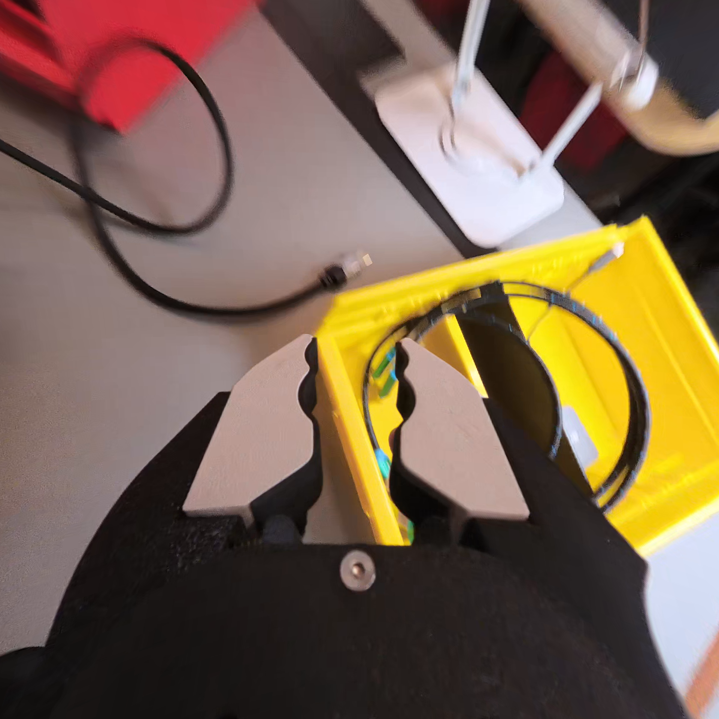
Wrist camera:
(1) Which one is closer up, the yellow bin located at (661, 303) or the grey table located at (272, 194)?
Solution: That would be the yellow bin.
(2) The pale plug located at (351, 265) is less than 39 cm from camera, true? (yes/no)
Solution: Yes
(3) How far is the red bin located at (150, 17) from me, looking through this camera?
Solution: That's 26.5 cm.
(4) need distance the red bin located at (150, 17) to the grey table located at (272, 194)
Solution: They're about 16.7 cm apart.
